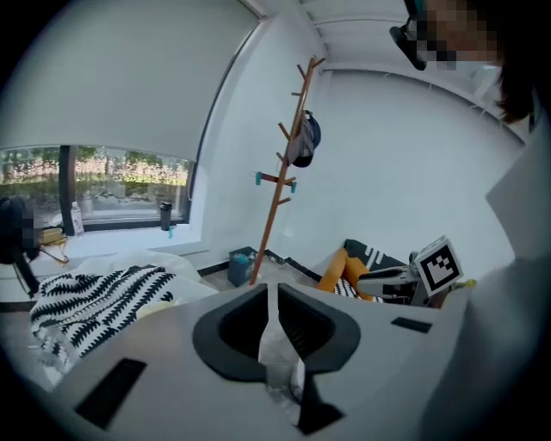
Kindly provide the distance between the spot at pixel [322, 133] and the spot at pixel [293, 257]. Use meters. 1.539m
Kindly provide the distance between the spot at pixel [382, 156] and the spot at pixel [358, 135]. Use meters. 0.331m
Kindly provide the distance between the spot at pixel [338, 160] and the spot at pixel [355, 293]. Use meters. 1.254m
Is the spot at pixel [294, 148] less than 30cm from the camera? no
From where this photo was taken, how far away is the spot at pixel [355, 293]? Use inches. 30.0in
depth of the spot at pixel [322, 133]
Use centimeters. 127.5cm
